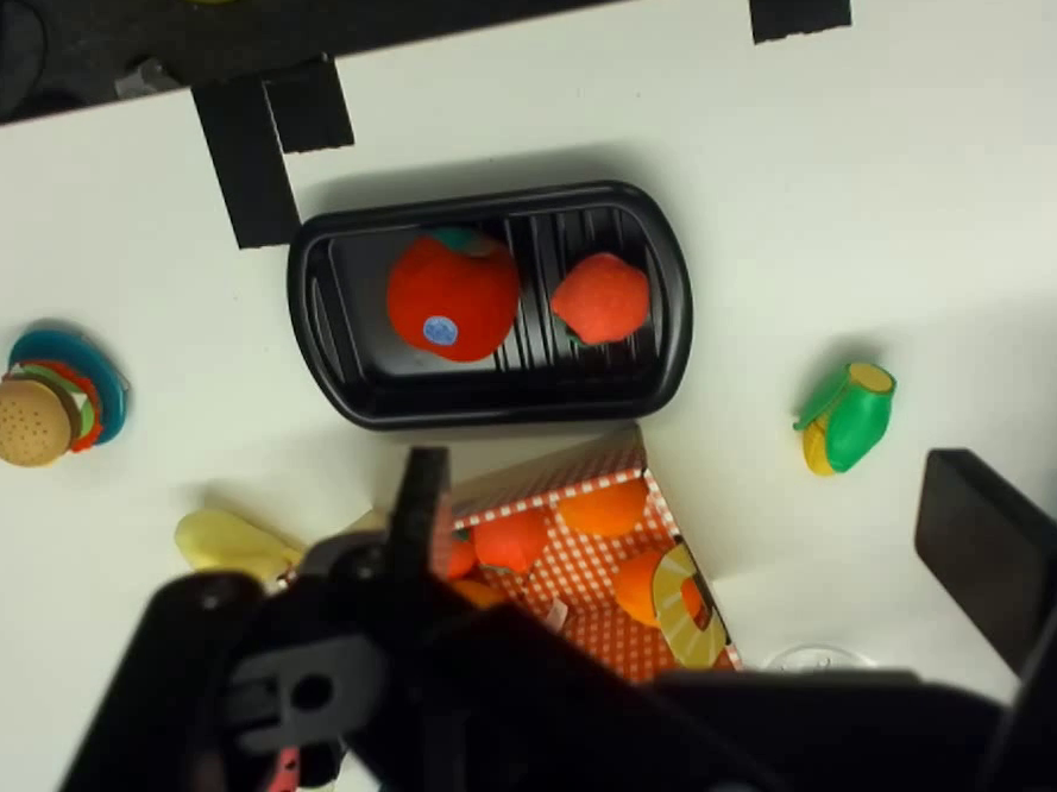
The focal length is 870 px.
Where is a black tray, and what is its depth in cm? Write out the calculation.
Location: (367, 347)
Opposite edges: (296, 338), (691, 292)
Apparent size = √((691 − 296)² + (338 − 292)²) = 398 px
True size ≈ 26.3 cm
Distance = focal length × true size / apparent size = 870 × 26.3 / 398 = 57.5 cm
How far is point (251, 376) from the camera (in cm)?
64.1
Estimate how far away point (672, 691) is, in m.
0.09
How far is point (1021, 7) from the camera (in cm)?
43.7
